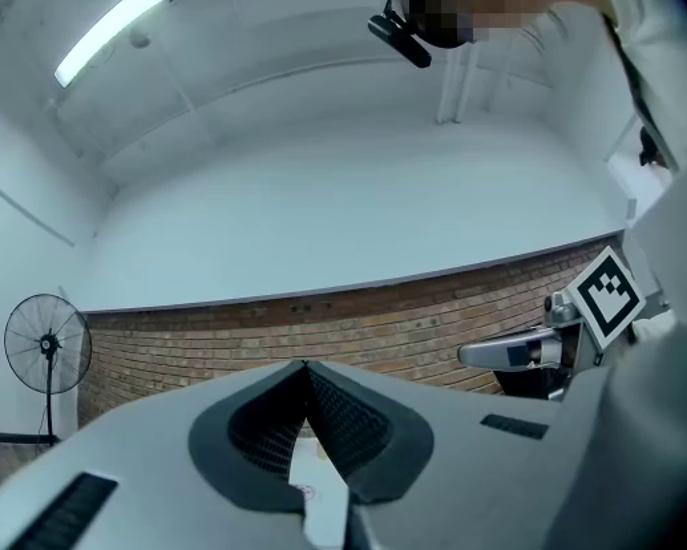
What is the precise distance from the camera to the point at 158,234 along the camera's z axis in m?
1.25

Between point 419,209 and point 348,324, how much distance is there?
0.82m

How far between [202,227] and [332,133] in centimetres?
137.8

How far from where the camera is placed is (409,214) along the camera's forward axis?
1187 mm

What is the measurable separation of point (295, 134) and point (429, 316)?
6.111 ft

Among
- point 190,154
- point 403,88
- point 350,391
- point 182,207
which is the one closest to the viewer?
point 350,391

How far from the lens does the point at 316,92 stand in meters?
1.46

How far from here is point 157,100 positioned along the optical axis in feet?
3.45

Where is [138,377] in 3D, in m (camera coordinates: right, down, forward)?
(-1.495, 0.828, 0.961)

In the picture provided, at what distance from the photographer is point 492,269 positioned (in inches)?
46.76

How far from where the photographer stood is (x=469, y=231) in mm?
1131

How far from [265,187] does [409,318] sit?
4.323 ft

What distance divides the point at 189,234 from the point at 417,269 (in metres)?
1.58

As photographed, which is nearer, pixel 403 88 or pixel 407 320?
pixel 407 320

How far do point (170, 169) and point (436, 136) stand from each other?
2.82 metres

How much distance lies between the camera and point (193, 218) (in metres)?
1.27

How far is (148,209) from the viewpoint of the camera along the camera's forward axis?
4.538 ft

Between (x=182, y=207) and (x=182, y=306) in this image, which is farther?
(x=182, y=207)

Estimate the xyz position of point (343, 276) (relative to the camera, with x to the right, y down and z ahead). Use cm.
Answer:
(0.1, 1.1, 104.9)

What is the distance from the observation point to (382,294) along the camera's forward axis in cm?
115.5

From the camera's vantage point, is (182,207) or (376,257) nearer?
(376,257)

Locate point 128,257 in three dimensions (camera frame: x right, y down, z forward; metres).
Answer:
(-1.909, -0.131, 1.184)

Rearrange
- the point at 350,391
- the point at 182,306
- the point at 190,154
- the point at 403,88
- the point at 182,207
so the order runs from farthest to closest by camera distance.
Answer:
the point at 190,154 > the point at 403,88 > the point at 182,207 > the point at 182,306 > the point at 350,391
